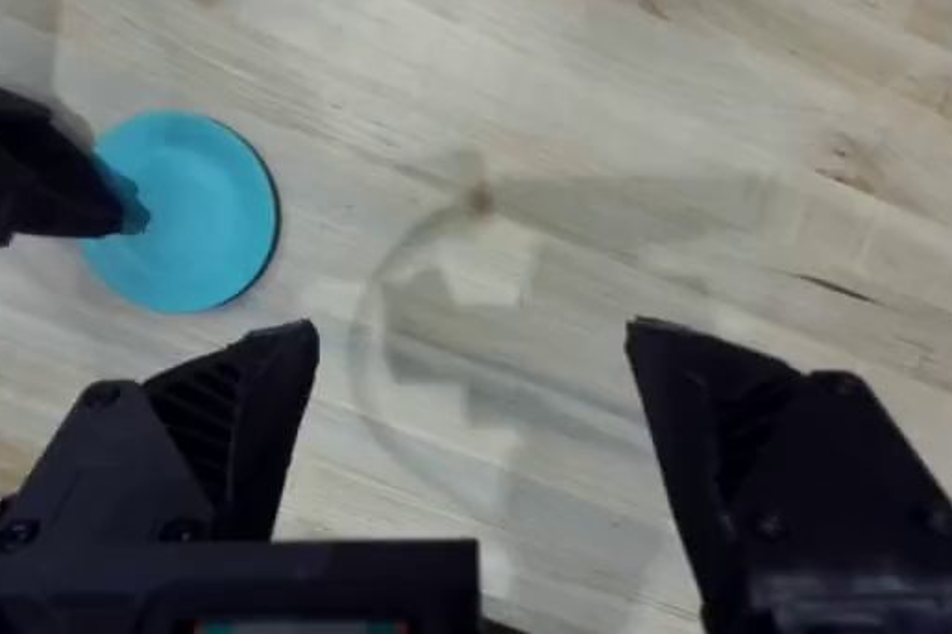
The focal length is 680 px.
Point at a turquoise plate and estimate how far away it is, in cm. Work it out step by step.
Location: (185, 209)
Edges: (169, 310), (197, 114)
Apparent size = √((197 - 169)² + (310 - 114)²) = 198 px
True size ≈ 11.4 cm
Distance from the camera = focal length · true size / apparent size = 680 · 11.4 / 198 = 39.2 cm
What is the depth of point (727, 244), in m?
0.403
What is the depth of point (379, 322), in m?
0.407
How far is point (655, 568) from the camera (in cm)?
43.1
